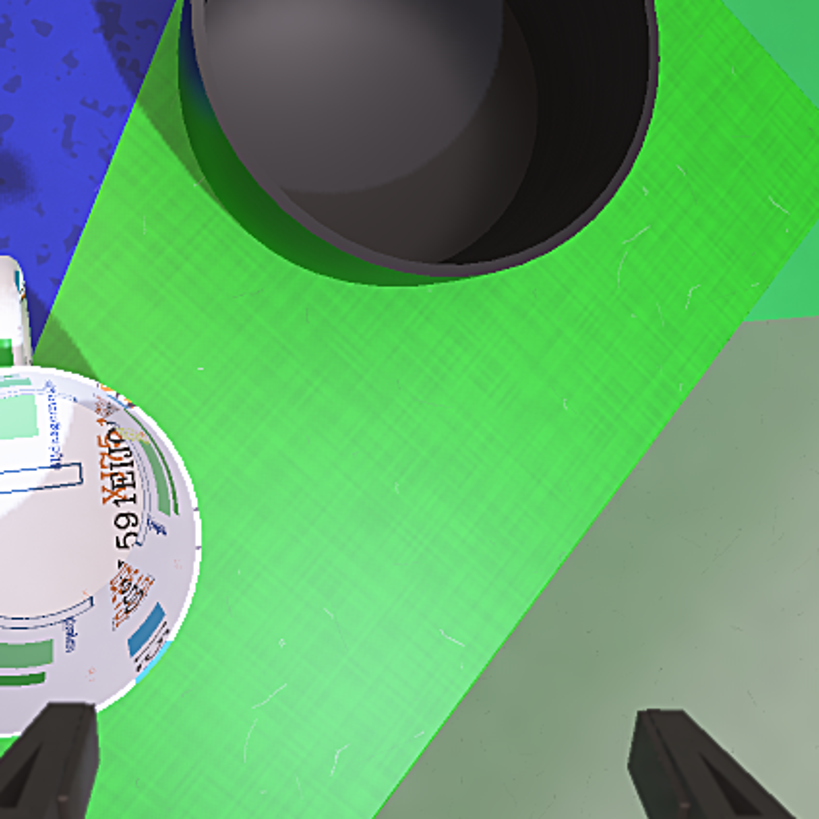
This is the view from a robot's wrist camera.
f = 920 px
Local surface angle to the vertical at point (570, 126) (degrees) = 5
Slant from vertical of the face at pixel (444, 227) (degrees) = 90
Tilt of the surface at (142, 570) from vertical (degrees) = 9
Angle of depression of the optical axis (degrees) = 69
